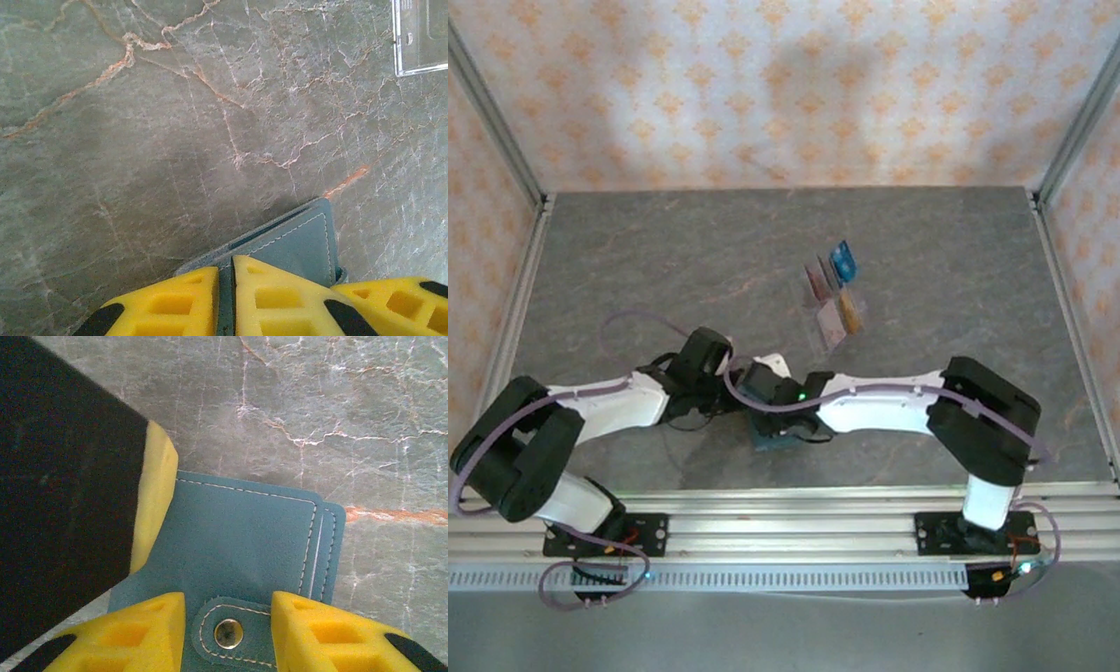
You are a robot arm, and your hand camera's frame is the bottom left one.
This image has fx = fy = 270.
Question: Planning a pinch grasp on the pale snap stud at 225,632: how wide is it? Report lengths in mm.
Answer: 10 mm.

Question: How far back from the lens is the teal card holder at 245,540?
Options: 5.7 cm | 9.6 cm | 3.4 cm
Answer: 9.6 cm

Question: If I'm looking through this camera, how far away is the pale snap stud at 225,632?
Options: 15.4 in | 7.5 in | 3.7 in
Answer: 3.7 in

